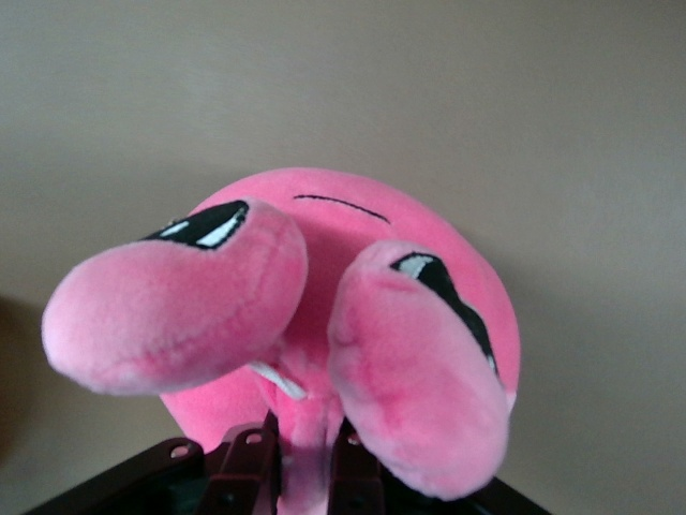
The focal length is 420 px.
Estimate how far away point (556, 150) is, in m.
0.250
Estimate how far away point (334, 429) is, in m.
0.121
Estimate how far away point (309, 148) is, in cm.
26.2
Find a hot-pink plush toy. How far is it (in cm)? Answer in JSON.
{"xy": [313, 297], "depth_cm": 13.4}
